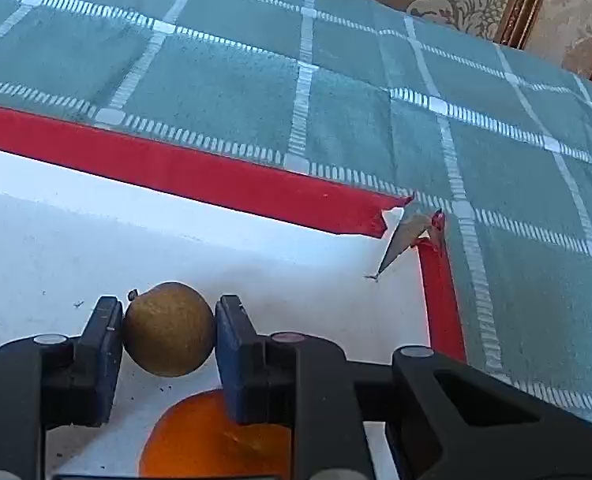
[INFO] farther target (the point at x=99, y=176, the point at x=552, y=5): The point at x=552, y=5
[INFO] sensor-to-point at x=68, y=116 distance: 0.253 m
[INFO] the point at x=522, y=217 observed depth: 0.301 m
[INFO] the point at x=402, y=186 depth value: 0.289 m
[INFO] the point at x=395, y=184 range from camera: 0.289 m
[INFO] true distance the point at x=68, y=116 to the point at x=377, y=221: 0.148 m
